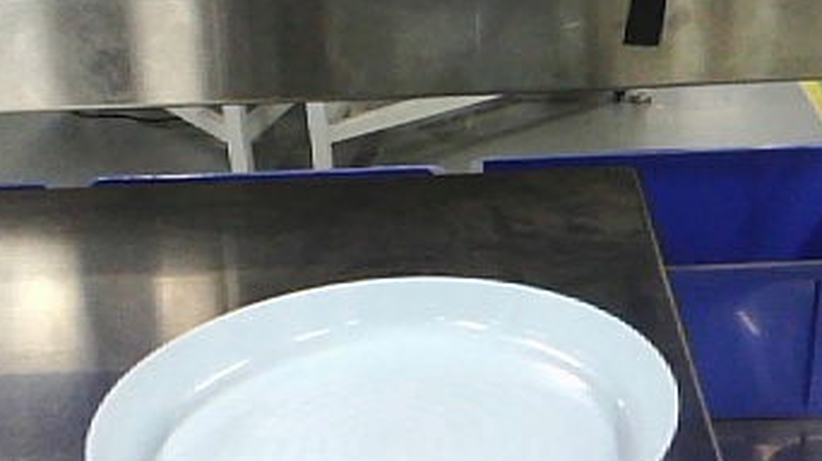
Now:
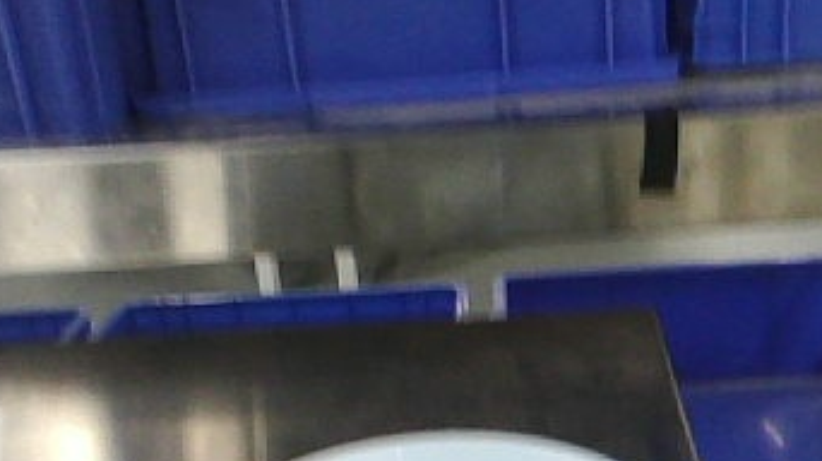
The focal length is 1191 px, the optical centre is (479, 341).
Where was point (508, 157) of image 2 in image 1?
[488, 2]
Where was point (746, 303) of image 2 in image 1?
[727, 187]
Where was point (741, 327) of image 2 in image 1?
[721, 212]
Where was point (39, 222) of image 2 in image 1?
out of view
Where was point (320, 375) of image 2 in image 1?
[290, 226]
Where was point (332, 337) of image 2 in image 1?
[304, 190]
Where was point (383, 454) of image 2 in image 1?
[352, 297]
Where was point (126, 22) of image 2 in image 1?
out of view
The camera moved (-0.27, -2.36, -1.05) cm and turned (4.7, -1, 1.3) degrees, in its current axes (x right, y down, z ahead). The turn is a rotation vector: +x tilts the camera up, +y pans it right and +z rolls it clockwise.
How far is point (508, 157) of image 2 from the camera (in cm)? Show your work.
Same point in image 1: (488, 2)
Lens distortion: small
Without the rotation = (488, 2) rotated by (-4.7, 1, -1.3) degrees = (502, 105)
Parallax in y = 105 - 157 = -52 px
Pixels from centre = 105 - 341 = -236 px
Depth = (focal length × move down - pixels from centre × move ahead) / parallax = (1191 × (-2.36) - (-236) × (-1.05)) / (-52) = (-2810.76 - 247.8) / (-52) = -3058.56 / (-52) = 58.8 cm
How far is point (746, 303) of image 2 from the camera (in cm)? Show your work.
Same point in image 1: (727, 187)
Lens distortion: small
Without the rotation = (727, 187) rotated by (-4.7, 1, -1.3) degrees = (744, 279)
Parallax in y = 279 - 303 = -24 px
Pixels from centre = 279 - 341 = -62 px
Depth = (focal length × move down - pixels from centre × move ahead) / parallax = (1191 × (-2.36) - (-62) × (-1.05)) / (-24) = (-2810.76 - 65.1) / (-24) = -2875.86 / (-24) = 119.8 cm
